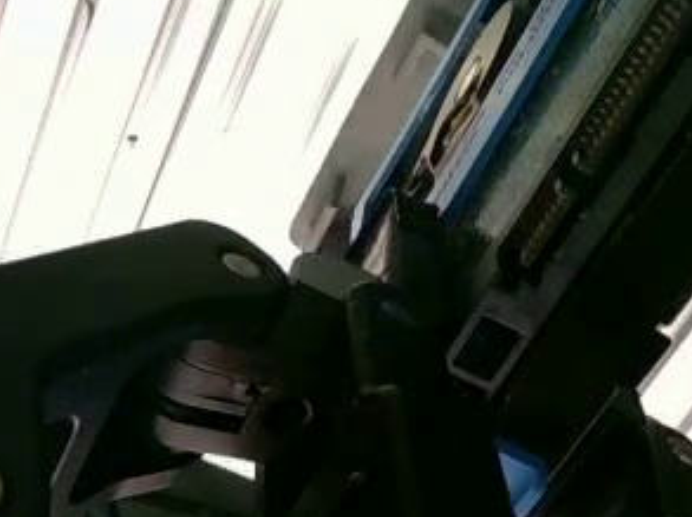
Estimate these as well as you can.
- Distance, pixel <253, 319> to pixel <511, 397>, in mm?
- 38 millimeters.
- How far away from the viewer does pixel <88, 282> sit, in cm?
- 9.8 centimeters.
